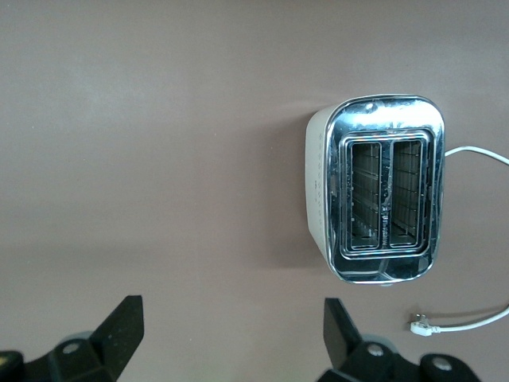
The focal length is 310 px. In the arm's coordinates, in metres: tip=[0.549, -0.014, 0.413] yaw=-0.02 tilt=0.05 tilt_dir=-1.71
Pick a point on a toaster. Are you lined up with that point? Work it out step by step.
Toaster: pixel (382, 192)
Where the gripper would land: (249, 187)
Error right in the picture ≈ 0.177 m
Error up in the picture ≈ 0.019 m
Picture right, in the arm's axes = (cos(yaw), sin(yaw)) = (cos(-0.02), sin(-0.02)) = (1.000, -0.020)
Picture up, in the arm's axes = (-sin(yaw), cos(yaw)) = (0.020, 1.000)
Move = error right · picture right + error up · picture up = 0.177 · (1.000, -0.020) + 0.019 · (0.020, 1.000) = (0.177, 0.015) m
New position = tip + move = (0.549, -0.014) + (0.177, 0.015) = (0.726, 0.001) m
Length of the move = √(0.177² + 0.015²) = 0.178 m
Lined up (within 0.02 m)? 0.178 ≥ 0.02, so no
